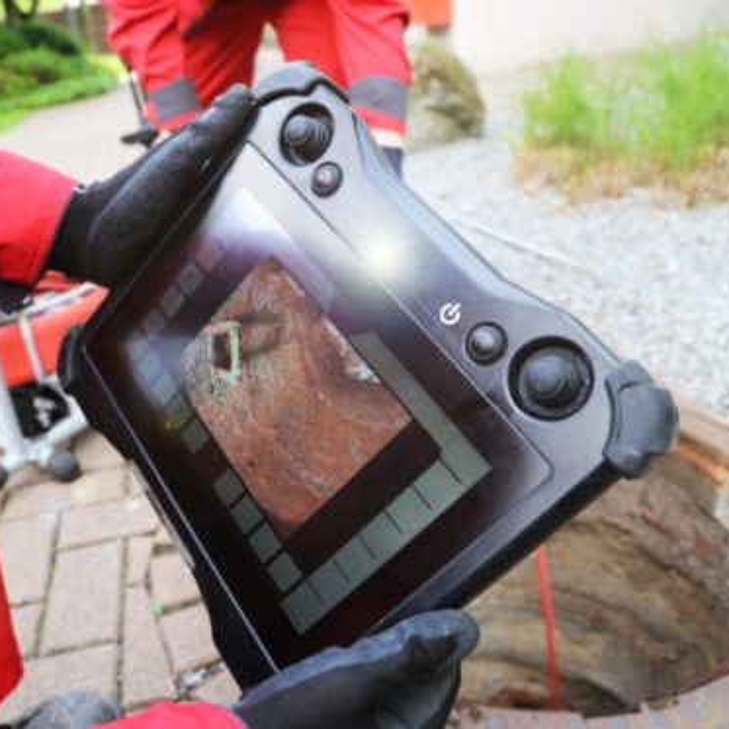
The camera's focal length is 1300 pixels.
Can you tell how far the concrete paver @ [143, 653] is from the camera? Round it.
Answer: 6 ft
